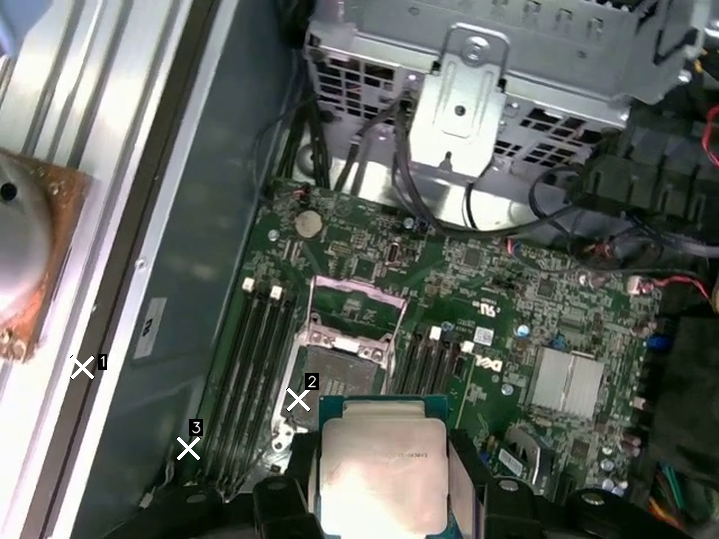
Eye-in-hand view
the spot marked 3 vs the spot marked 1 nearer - the spot marked 1
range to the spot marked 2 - 0.320 m
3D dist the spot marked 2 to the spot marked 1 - 0.167 m
